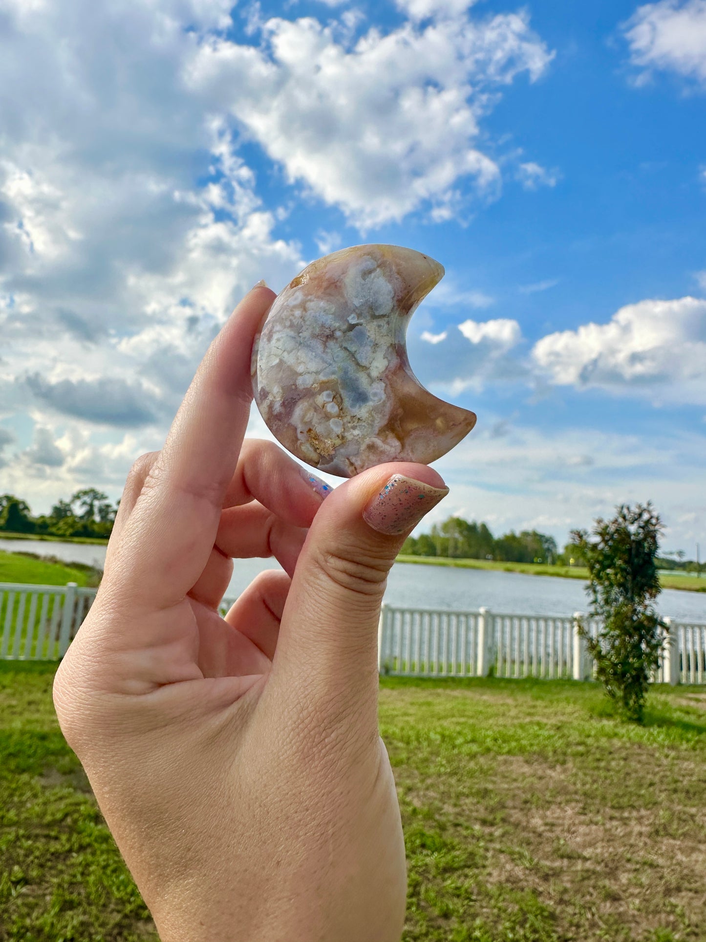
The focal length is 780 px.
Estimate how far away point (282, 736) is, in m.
0.14
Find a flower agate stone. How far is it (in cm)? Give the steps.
Pixel: (352, 363)
Edges: (343, 249), (361, 469)
Span in the image = sqrt((361 - 343)^2 + (469 - 249)^2) = 221 px
True span: about 4.7 cm
Depth = focal length * true span / span in the image = 780 * 4.7 / 221 = 16.6 cm
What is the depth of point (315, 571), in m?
0.15
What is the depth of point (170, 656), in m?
0.16
